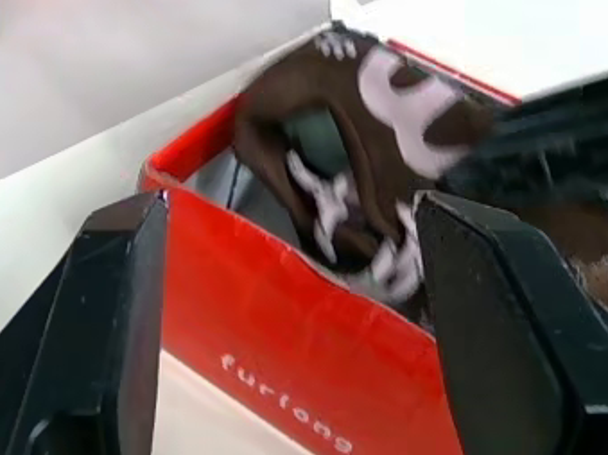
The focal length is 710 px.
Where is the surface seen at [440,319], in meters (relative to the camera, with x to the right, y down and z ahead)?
(0.018, 0.012, 0.097)

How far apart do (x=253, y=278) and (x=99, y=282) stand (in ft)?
0.525

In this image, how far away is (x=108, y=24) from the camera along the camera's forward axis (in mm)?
418

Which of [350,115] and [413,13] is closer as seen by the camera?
[350,115]

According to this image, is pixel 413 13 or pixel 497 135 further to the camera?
pixel 413 13

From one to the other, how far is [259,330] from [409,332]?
2.21 inches

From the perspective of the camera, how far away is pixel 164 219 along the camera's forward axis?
0.318ft

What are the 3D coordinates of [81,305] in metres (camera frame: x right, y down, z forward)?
(-0.022, 0.008, 0.068)

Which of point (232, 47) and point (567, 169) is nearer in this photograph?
point (567, 169)

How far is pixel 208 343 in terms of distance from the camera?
0.848 feet

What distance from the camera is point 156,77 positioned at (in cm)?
39.4

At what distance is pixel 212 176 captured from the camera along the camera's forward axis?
0.264 meters

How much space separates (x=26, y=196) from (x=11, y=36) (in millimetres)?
130

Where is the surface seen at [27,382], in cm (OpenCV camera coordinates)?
(-2.5, 1.4, 6.2)

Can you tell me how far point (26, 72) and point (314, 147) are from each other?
195mm

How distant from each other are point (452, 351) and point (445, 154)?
15.9cm

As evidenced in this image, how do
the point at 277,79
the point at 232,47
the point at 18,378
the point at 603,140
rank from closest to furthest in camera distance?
1. the point at 18,378
2. the point at 603,140
3. the point at 277,79
4. the point at 232,47

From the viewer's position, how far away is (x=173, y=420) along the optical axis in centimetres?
25.6

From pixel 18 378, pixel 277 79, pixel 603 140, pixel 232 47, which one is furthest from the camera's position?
pixel 232 47

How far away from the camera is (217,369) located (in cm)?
26.5

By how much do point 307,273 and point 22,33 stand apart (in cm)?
26.7

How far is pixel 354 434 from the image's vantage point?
0.817 feet

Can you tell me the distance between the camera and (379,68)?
24.9 cm
